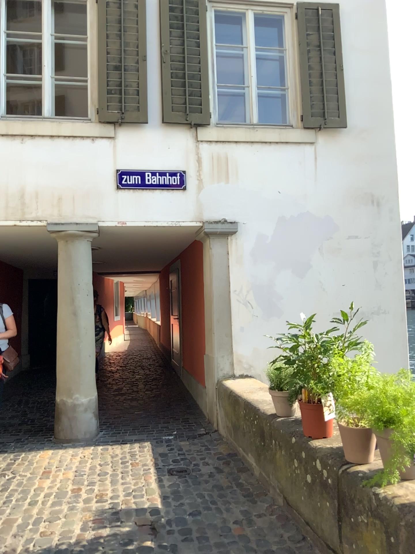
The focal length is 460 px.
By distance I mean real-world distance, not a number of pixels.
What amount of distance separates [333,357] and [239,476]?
1591mm

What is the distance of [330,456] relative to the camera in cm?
249

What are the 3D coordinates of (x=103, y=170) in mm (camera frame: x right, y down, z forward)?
(-1117, -1113, 4914)

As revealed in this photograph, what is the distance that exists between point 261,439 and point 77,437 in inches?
82.5

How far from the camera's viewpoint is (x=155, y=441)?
458 centimetres

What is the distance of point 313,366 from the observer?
9.30 ft

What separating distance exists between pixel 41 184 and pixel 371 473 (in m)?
4.09

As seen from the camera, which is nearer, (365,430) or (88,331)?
(365,430)

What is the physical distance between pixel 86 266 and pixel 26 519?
2.52 meters

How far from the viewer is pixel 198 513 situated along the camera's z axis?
10.2 feet

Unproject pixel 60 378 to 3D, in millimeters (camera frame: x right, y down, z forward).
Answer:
(-1538, 1074, 4789)

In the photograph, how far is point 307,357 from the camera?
284 centimetres

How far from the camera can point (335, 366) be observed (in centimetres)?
257

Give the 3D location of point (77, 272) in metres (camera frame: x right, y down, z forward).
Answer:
(-1.36, -0.03, 4.81)

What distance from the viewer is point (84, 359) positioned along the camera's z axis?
478cm

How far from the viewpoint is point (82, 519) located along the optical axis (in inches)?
120

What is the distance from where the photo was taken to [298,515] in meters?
2.88

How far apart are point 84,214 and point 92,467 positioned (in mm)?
2469

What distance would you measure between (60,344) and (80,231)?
1.19 meters
